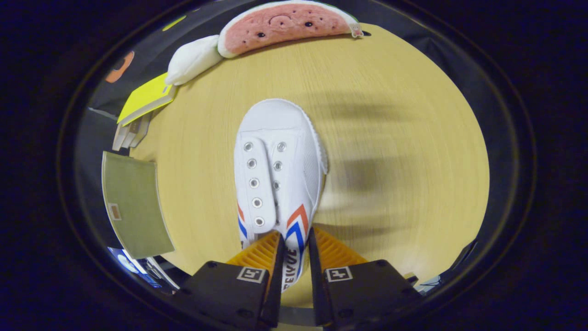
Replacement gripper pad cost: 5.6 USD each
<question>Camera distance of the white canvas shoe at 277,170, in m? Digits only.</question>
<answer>0.124</answer>
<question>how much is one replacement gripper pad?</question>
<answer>One replacement gripper pad costs 5.6 USD.</answer>
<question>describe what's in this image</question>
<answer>A robot gripper is positioned at a white lace-less sneaker on a light wooden table, with a watermelon-slice plush and a few other items around the edge.</answer>
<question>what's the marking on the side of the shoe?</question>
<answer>red and blue chevron stripes</answer>
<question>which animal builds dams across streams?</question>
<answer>the beaver</answer>
